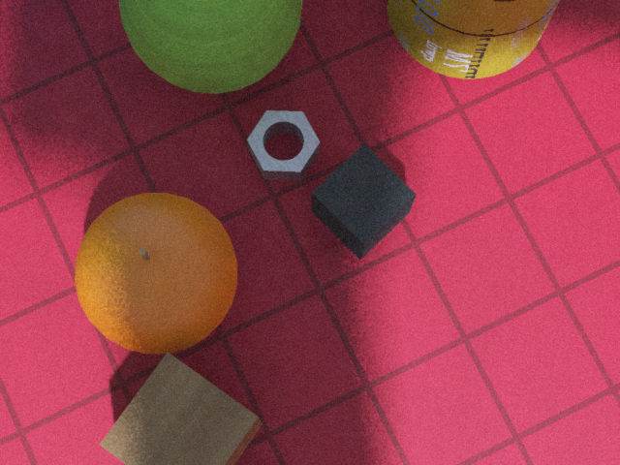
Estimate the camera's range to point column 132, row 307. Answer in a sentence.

It's roughly 396 mm from the lens.

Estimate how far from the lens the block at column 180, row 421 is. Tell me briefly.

Around 398 mm.

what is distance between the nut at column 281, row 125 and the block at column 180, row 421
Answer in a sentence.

I get 131 mm.

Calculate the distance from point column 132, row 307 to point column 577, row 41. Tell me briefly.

Approximately 224 mm.

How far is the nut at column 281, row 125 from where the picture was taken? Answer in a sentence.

It's 457 mm away.

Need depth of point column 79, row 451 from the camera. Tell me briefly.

Close to 435 mm.

